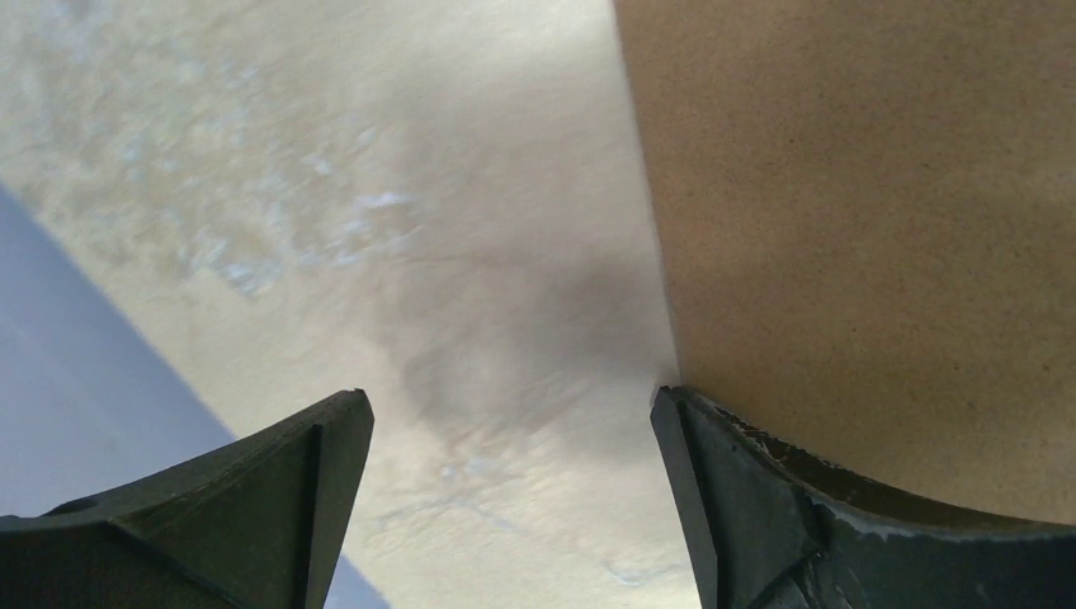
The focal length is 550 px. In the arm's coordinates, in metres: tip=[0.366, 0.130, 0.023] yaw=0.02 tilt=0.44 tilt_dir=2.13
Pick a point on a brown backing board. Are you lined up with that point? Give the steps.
Brown backing board: pixel (857, 127)
Going straight down, the gripper lands at: (529, 376)
Offset right in the image ≈ 0.070 m
Offset up in the image ≈ 0.073 m
Image right, in the arm's axes = (cos(yaw), sin(yaw)) = (cos(0.02), sin(0.02)) = (1.000, 0.020)
Image up, in the arm's axes = (-sin(yaw), cos(yaw)) = (-0.020, 1.000)
Move = offset right × image right + offset up × image up = 0.070 × (1.000, 0.020) + 0.073 × (-0.020, 1.000) = (0.069, 0.074) m
Goal = tip + move = (0.366, 0.130) + (0.069, 0.074) = (0.435, 0.204) m
Distance to move = √(0.069² + 0.074²) = 0.101 m
Lined up (within 0.02 m)? 0.101 ≥ 0.02, so no
